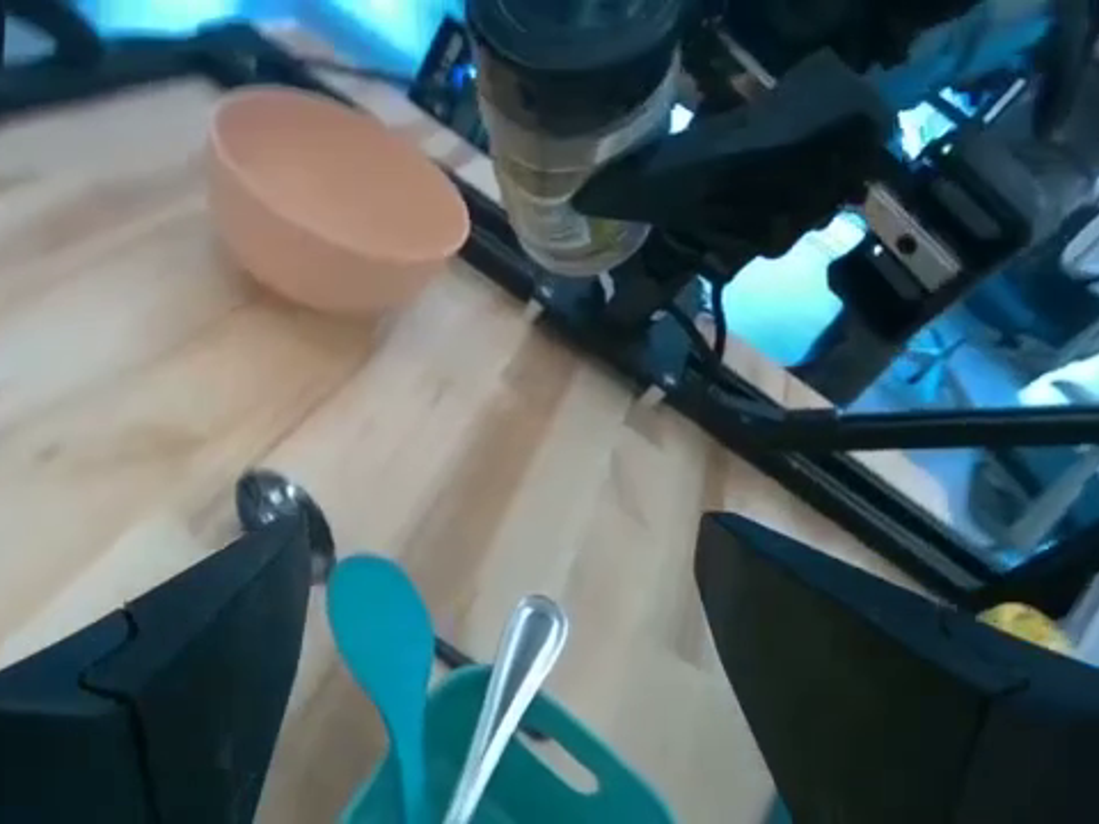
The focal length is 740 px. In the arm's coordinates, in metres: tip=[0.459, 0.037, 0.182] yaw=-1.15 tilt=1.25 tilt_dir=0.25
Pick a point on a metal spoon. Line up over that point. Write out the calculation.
Metal spoon: at (500, 664)
Going straight down, the gripper lands: below the picture
Gap right in the picture ≈ 0.068 m
Gap up in the picture ≈ 0.062 m
Picture right, in the arm's axes = (cos(yaw), sin(yaw)) = (cos(-1.15), sin(-1.15)) = (0.408, -0.913)
Picture up, in the arm's axes = (-sin(yaw), cos(yaw)) = (0.913, 0.408)
Move = gap right * picture right + gap up * picture up = 0.068 * (0.408, -0.913) + 0.062 * (0.913, 0.408) = (0.084, -0.037) m
Target = tip + move = (0.459, 0.037) + (0.084, -0.037) = (0.543, 0.000) m
Distance to move = sqrt(0.084^2 + (-0.037)^2) = 0.092 m
Lined up to begin with (within 0.02 m)? 0.092 >= 0.02, so no
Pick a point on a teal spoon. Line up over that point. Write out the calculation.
Teal spoon: at (390, 642)
Going straight down, the gripper lands: below the picture
Gap right in the picture ≈ 0.033 m
Gap up in the picture ≈ 0.069 m
Picture right, in the arm's axes = (cos(yaw), sin(yaw)) = (cos(-1.15), sin(-1.15)) = (0.408, -0.913)
Picture up, in the arm's axes = (-sin(yaw), cos(yaw)) = (0.913, 0.408)
Move = gap right * picture right + gap up * picture up = 0.033 * (0.408, -0.913) + 0.069 * (0.913, 0.408) = (0.076, -0.002) m
Target = tip + move = (0.459, 0.037) + (0.076, -0.002) = (0.535, 0.035) m
Distance to move = sqrt(0.076^2 + (-0.002)^2) = 0.076 m
Lined up to begin with (within 0.02 m)? 0.076 >= 0.02, so no
